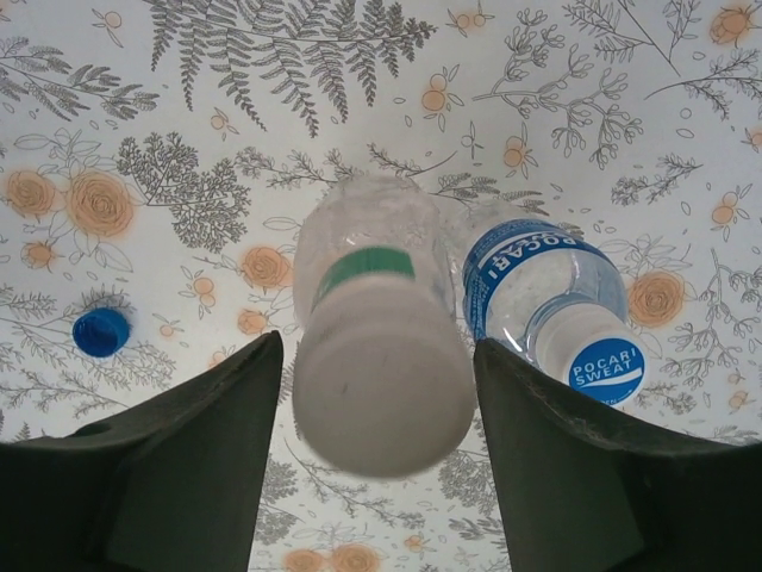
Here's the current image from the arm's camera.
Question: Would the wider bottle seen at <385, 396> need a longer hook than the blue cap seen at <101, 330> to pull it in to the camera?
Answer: no

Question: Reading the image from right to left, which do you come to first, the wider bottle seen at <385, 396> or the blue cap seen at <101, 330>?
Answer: the wider bottle

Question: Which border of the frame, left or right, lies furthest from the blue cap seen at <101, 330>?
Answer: right

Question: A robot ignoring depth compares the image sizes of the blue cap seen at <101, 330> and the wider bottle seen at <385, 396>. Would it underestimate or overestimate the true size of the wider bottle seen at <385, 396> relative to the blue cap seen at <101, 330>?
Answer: overestimate

